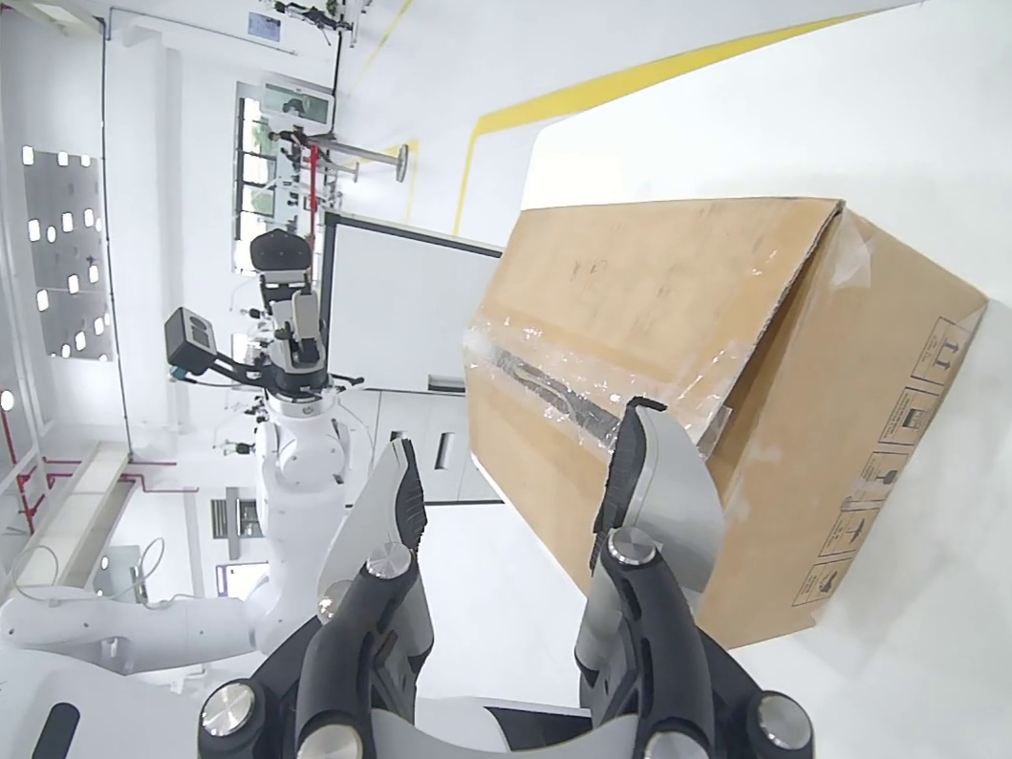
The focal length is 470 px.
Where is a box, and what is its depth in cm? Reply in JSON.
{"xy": [803, 342], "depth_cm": 20.0}
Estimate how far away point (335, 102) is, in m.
4.922
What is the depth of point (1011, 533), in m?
0.239
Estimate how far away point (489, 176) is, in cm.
224.5
